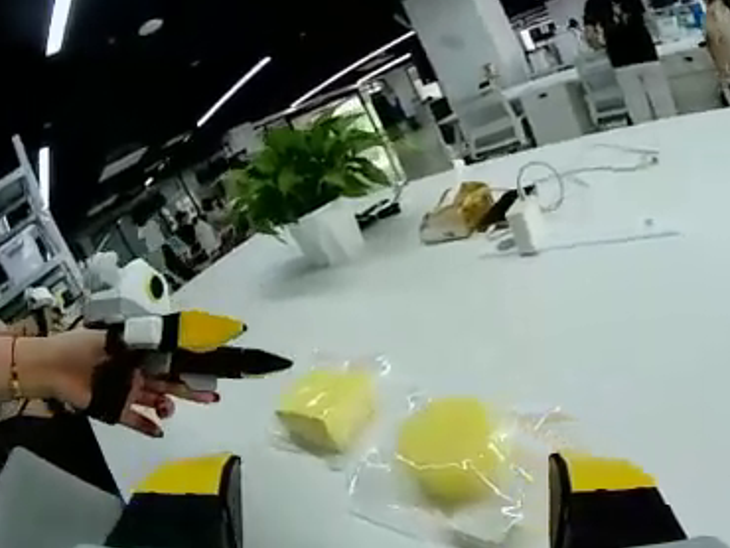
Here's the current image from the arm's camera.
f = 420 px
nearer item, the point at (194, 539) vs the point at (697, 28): the point at (194, 539)
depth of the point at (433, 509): 10.3 in
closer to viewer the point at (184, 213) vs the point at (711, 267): the point at (711, 267)
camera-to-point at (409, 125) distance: 216.6 in
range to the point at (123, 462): 21.5 in
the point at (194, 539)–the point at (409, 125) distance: 231.0 in
